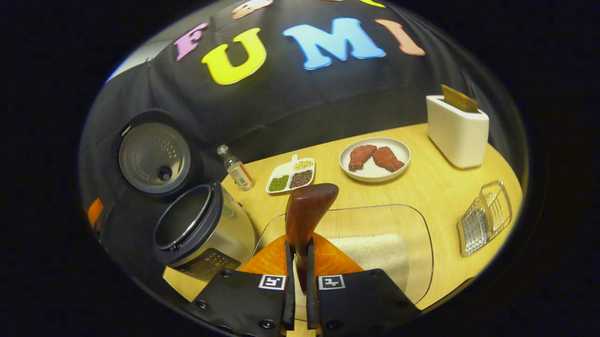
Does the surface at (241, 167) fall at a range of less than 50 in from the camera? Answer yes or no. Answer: yes
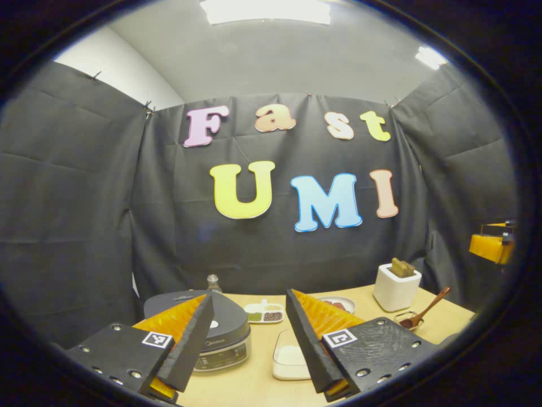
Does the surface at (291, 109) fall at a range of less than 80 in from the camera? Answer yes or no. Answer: yes
